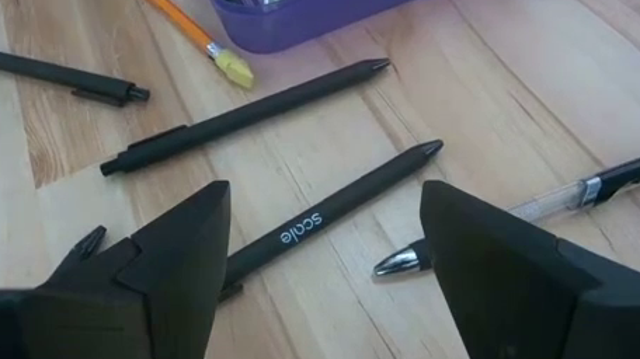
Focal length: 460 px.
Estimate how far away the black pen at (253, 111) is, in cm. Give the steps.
Physical span ≈ 14.4 cm
Endpoints: (101, 170), (386, 60)
Apparent span = √((386 - 101)² + (170 - 60)²) = 305 px
Depth = focal length · physical span / apparent span = 460 · 14.4 / 305 = 21.7 cm
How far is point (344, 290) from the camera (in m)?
0.18
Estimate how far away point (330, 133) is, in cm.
21.2
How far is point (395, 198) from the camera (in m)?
0.19
